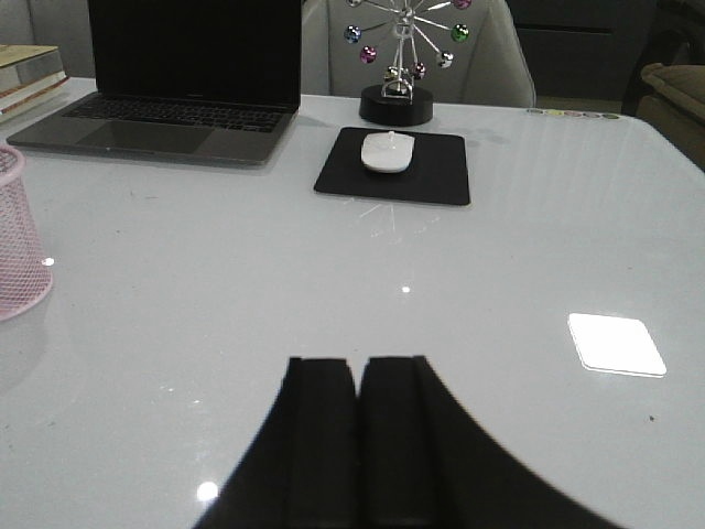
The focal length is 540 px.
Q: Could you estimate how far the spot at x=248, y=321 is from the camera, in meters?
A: 0.387 m from the camera.
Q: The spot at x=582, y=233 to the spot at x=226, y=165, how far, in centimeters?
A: Close to 38.2 cm.
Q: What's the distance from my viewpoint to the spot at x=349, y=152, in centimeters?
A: About 66.0 cm.
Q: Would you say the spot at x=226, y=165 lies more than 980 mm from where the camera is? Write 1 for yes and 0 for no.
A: 0
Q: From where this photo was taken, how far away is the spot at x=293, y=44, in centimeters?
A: It's roughly 75.2 cm from the lens.
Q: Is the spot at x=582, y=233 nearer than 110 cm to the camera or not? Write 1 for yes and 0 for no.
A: 1
